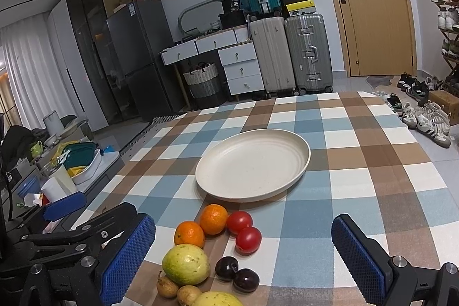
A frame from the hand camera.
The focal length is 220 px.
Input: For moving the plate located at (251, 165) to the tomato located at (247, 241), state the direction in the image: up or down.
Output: Down
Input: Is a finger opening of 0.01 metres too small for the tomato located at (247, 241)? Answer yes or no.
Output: Yes
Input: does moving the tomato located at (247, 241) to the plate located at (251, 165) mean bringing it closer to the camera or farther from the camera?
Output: Farther
